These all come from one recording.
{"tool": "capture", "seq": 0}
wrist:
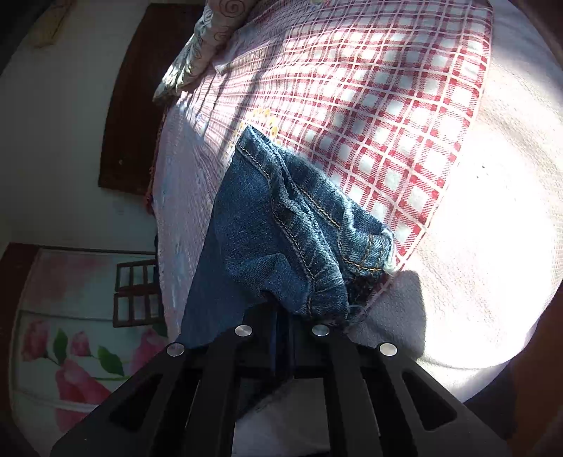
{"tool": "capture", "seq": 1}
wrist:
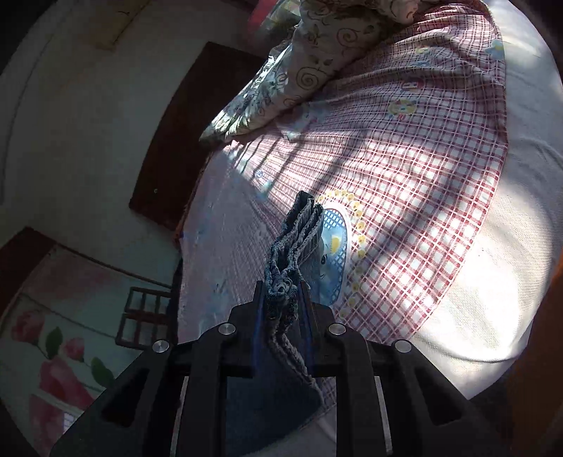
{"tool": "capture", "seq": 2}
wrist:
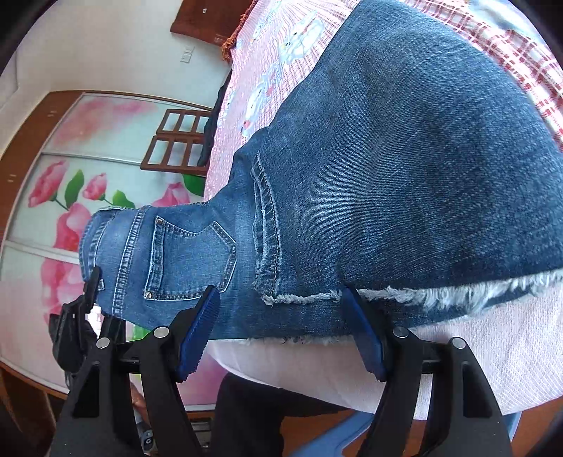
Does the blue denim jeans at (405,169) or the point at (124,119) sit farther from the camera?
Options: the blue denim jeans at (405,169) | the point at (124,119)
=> the point at (124,119)
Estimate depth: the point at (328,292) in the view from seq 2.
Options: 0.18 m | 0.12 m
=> 0.12 m
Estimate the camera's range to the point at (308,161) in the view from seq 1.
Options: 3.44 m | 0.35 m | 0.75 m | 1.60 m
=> 0.35 m
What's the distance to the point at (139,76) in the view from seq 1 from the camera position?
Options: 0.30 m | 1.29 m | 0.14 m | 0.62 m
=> 1.29 m
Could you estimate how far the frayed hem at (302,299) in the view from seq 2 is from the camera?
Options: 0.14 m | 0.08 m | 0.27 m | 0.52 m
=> 0.14 m
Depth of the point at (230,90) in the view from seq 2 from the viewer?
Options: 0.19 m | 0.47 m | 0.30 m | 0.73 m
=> 0.73 m
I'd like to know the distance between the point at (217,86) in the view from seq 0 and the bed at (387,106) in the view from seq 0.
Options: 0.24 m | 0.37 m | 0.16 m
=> 0.37 m
